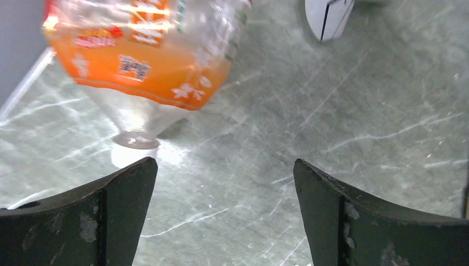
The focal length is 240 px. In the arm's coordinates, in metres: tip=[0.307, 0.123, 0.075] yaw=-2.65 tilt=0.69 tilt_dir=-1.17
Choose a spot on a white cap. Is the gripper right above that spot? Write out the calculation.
White cap: pixel (126, 155)
Going straight down, the gripper lands at: (221, 139)
Error right in the image ≈ -0.066 m
Error up in the image ≈ 0.000 m
Image right, in the arm's axes = (cos(yaw), sin(yaw)) = (cos(-2.65), sin(-2.65)) = (-0.882, -0.472)
Image up, in the arm's axes = (-sin(yaw), cos(yaw)) = (0.472, -0.882)
Move = error right × image right + error up × image up = -0.066 × (-0.882, -0.472) + 0.000 × (0.472, -0.882) = (0.058, 0.031) m
Goal = tip + move = (0.307, 0.123) + (0.058, 0.031) = (0.365, 0.154) m
Distance to move = √(0.058² + 0.031²) = 0.066 m
Lined up (within 0.02 m)? 0.066 ≥ 0.02, so no
